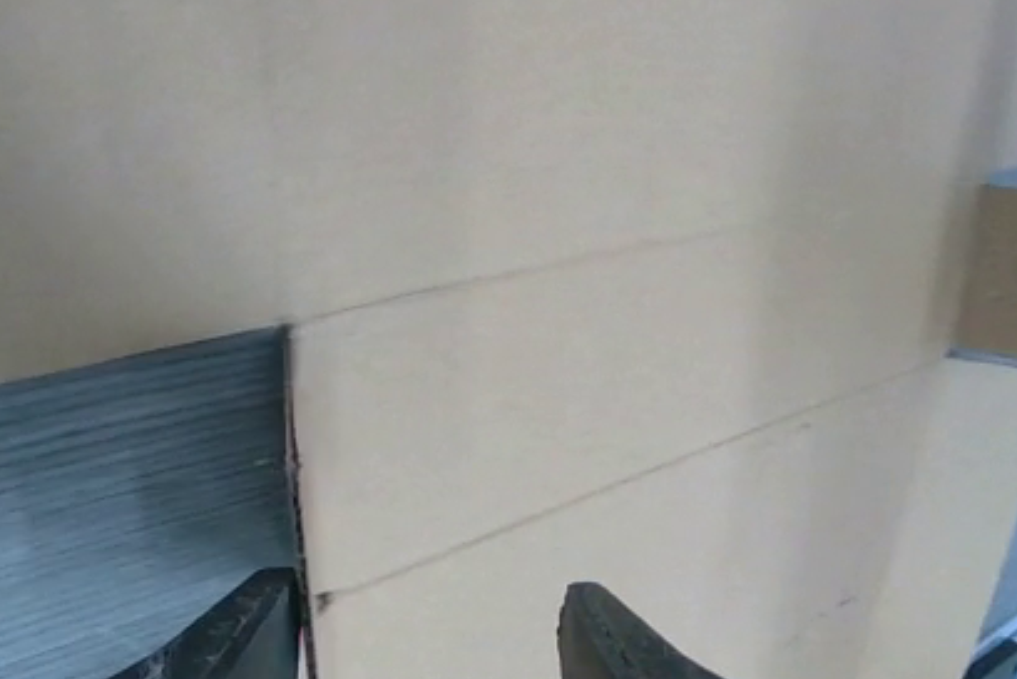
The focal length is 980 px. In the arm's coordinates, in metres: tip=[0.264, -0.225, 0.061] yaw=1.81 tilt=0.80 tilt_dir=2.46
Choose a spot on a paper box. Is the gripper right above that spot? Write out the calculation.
Paper box: at (632, 197)
Spot straight below the gripper: (246, 469)
Gap right in the image ≈ 0.099 m
Gap up in the image ≈ 0.043 m
Image right, in the arm's axes = (cos(yaw), sin(yaw)) = (cos(1.81), sin(1.81)) = (-0.237, 0.972)
Image up, in the arm's axes = (-sin(yaw), cos(yaw)) = (-0.972, -0.237)
Move = gap right × image right + gap up × image up = 0.099 × (-0.237, 0.972) + 0.043 × (-0.972, -0.237) = (-0.065, 0.086) m
Goal = tip + move = (0.264, -0.225) + (-0.065, 0.086) = (0.199, -0.139) m
Length of the move = √((-0.065)² + 0.086²) = 0.108 m
Lined up (within 0.02 m)? 0.108 ≥ 0.02, so no
